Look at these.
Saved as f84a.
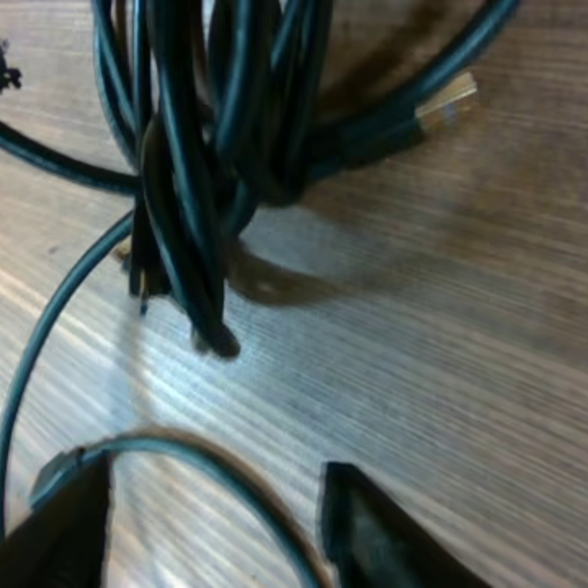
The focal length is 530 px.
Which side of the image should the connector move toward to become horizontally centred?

left

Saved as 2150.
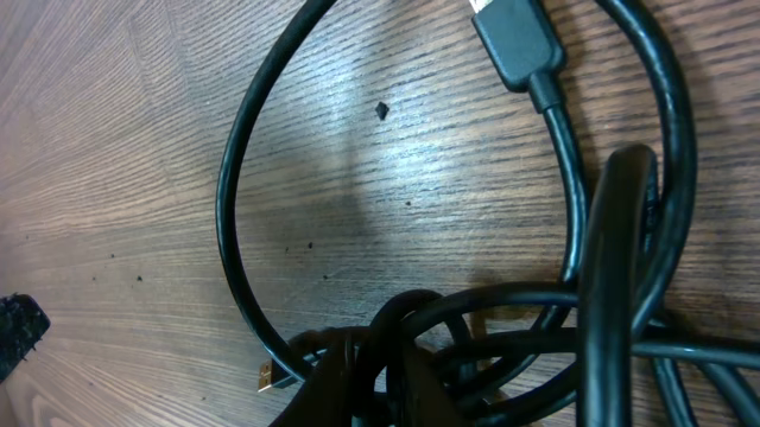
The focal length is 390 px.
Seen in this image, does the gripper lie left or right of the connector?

left

